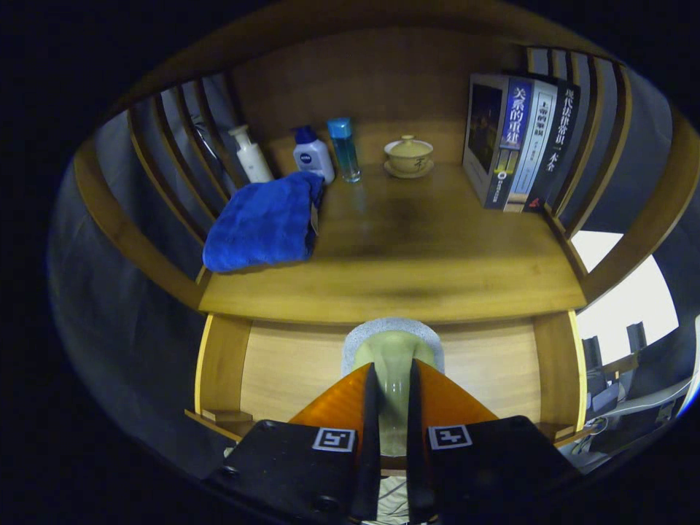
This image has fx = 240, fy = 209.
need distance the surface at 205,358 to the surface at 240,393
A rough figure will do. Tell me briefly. ~124 millimetres
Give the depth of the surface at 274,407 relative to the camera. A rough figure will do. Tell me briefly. It's about 333 millimetres away.
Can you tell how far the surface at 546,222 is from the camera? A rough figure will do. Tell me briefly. The camera is 292 millimetres from the surface at 546,222.
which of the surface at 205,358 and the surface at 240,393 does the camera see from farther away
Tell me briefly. I'd go with the surface at 240,393.
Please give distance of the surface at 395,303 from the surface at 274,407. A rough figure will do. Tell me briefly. About 311 millimetres apart.
